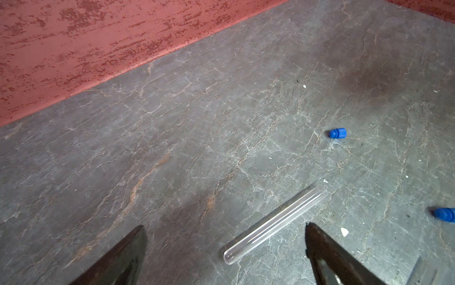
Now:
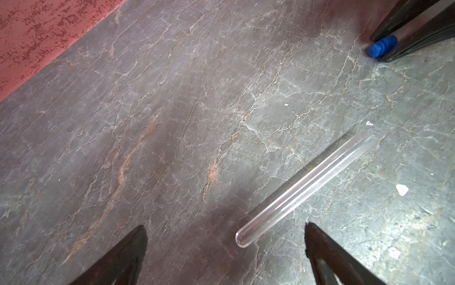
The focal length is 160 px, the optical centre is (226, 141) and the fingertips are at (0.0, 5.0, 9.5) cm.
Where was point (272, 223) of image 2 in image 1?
[252, 247]
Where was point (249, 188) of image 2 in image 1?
[238, 217]
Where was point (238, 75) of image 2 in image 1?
[238, 130]
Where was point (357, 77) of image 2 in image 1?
[319, 147]
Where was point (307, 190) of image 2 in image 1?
[280, 223]
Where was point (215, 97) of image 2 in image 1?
[219, 143]
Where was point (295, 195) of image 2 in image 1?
[271, 227]
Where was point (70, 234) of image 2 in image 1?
[77, 240]
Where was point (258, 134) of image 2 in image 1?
[248, 176]
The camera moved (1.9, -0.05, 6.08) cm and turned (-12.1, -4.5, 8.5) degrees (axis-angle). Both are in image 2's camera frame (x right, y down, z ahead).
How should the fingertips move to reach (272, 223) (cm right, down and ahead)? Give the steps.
Same point in image 1: (252, 247)
Lens distortion: small, but non-square pixels can throw off triangulation
Estimated depth ~ 14.2 cm
Right of the camera ~ 4.0 cm
Down from the camera ~ 6.8 cm
From the fingertips = (right, down, depth) - fingertips = (4.0, 6.8, 14.2) - (0.0, 5.0, 9.5) = (4.0, 1.8, 4.7) cm
Between the fingers? no
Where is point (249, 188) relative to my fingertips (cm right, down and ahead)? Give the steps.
Same point in image 1: (238, 217)
Lens distortion: small, but non-square pixels can throw off triangulation
Estimated depth ~ 16.1 cm
Right of the camera ~ 2.3 cm
Down from the camera ~ 4.4 cm
From the fingertips = (right, down, depth) - fingertips = (2.3, 4.4, 16.1) - (0.0, 5.0, 9.5) = (2.3, -0.6, 6.6) cm
Between the fingers? no
